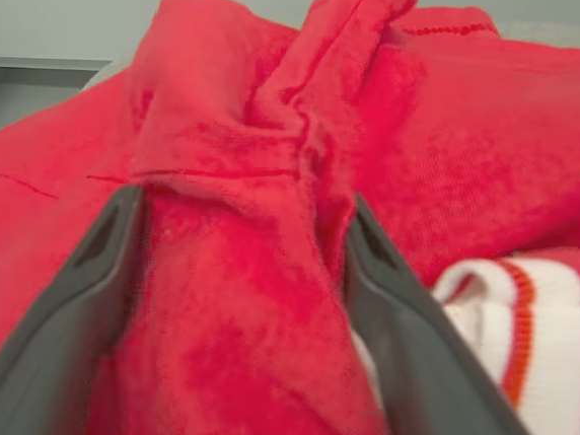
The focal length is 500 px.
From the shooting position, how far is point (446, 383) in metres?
0.072

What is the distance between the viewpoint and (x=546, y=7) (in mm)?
486

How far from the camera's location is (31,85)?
2.407 feet

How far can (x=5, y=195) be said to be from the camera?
15.1 cm

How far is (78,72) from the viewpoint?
71.4 cm

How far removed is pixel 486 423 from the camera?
0.221 feet

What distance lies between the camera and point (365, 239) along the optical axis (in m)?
0.096

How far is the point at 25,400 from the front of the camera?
0.062 meters

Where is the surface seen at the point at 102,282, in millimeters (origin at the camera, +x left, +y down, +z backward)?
(31, 11, -80)

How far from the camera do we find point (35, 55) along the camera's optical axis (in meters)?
0.700
